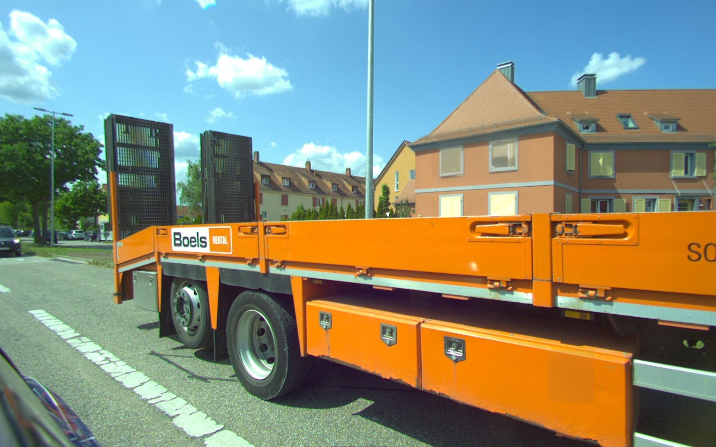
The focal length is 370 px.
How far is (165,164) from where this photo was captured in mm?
6108

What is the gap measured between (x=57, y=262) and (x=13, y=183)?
54.0 feet

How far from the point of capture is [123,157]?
222 inches

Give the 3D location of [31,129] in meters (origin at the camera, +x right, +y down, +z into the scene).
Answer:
(-24.92, -6.99, 28.86)

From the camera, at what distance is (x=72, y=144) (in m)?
30.9

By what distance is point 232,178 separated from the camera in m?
6.98

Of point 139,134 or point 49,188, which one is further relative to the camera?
point 49,188

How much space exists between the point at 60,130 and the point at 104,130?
1304 inches

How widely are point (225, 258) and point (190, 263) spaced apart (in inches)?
30.6

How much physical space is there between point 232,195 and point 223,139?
102cm

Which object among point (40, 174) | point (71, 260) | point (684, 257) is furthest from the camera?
point (40, 174)

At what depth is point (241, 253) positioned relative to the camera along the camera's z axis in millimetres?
3239

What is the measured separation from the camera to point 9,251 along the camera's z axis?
21118mm

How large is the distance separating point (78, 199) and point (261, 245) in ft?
232

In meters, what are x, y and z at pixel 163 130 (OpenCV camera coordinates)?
(-3.12, -1.47, 6.14)

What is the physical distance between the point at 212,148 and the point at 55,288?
21.9 ft

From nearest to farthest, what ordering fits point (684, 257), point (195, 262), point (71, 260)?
1. point (684, 257)
2. point (195, 262)
3. point (71, 260)

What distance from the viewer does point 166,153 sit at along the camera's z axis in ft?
20.0

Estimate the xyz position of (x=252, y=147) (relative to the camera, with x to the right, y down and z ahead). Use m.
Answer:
(-1.99, -1.45, 7.42)

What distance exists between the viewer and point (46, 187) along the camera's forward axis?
31.2 meters

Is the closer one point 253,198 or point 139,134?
point 139,134

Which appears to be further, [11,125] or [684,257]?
[11,125]

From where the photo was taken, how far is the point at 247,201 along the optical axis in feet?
23.7
